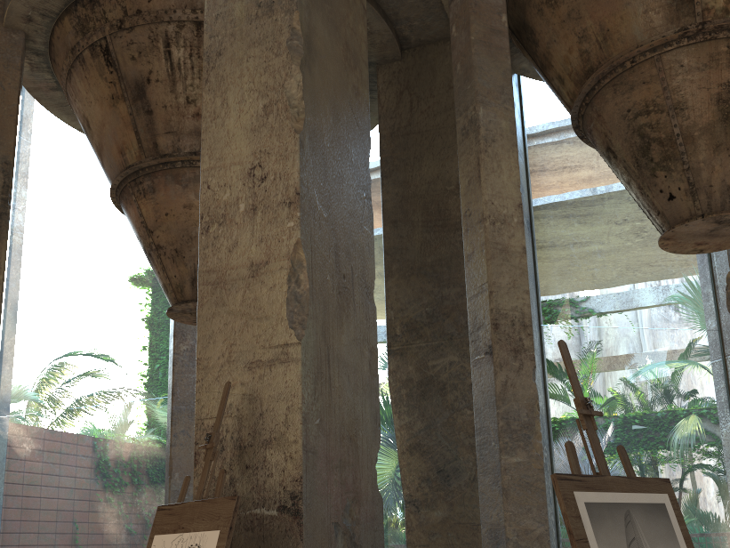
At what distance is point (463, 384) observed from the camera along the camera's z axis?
7.25 metres

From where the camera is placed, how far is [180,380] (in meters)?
9.49

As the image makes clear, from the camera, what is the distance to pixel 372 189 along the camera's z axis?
43.6 metres

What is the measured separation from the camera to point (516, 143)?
5639 millimetres

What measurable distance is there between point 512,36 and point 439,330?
9.36ft

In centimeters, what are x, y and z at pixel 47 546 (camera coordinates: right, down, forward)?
(-1325, 1134, 3185)

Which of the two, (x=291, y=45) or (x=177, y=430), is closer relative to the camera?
(x=291, y=45)

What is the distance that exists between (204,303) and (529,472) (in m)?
2.26

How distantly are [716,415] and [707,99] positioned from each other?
37.9 meters

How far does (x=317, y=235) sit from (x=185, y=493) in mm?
1570

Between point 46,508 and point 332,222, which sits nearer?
point 332,222

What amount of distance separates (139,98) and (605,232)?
41.6 metres

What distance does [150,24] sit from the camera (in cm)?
737

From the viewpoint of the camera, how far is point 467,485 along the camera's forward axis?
719 cm

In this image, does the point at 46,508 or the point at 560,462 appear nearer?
the point at 46,508

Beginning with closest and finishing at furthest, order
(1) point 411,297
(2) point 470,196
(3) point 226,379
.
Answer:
1. (3) point 226,379
2. (2) point 470,196
3. (1) point 411,297

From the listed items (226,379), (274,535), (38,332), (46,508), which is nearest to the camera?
(274,535)

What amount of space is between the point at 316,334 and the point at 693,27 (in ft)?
12.5

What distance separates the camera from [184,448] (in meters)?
9.23

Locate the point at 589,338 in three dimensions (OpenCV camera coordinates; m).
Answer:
(15.78, 4.53, 54.52)

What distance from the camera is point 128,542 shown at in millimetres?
32714

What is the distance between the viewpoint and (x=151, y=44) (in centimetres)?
739

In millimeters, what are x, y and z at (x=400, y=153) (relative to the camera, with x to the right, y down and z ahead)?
(370, -1230, 8237)
